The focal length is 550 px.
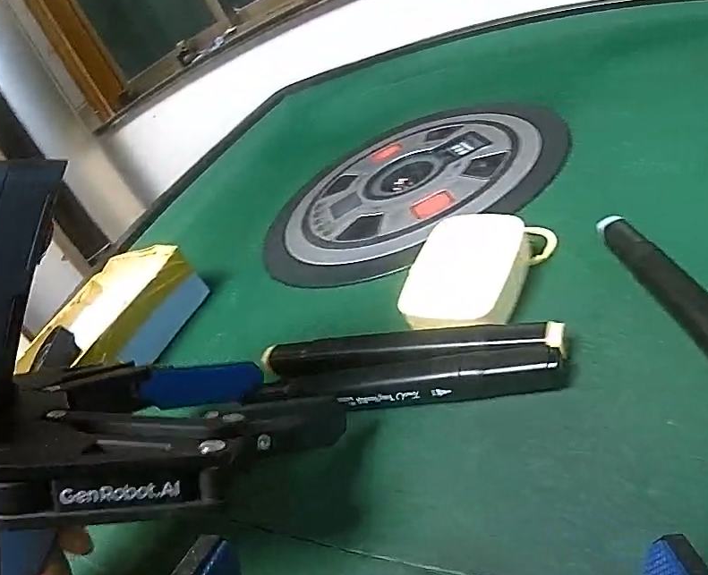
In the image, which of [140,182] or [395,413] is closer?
[395,413]

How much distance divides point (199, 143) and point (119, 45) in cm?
58.0

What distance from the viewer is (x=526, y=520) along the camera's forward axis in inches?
6.04

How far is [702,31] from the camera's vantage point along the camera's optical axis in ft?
1.34

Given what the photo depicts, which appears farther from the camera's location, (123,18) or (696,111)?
(123,18)

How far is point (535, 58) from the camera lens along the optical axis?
49.6cm

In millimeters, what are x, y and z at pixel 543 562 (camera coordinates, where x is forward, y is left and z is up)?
(139, -55, -80)

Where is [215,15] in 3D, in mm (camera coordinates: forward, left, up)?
(1644, 482, 920)

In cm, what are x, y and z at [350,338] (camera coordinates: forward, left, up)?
(24.5, 0.2, -2.3)

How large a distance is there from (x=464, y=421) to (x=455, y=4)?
135.9cm

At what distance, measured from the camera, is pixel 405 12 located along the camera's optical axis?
4.427ft

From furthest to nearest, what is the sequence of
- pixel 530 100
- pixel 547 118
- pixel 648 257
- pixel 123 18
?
pixel 123 18, pixel 530 100, pixel 547 118, pixel 648 257

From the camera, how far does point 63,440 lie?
0.448ft

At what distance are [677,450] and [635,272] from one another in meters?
0.08

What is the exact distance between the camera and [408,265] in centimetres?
29.6

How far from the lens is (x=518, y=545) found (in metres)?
0.15

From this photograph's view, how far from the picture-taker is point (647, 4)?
0.53 metres

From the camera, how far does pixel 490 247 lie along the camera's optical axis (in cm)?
23.6

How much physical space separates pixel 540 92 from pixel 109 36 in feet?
6.67

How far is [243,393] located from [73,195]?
1.83m

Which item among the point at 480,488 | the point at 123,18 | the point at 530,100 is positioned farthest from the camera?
the point at 123,18

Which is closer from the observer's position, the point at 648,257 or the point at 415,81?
the point at 648,257

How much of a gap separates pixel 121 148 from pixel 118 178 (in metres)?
0.19
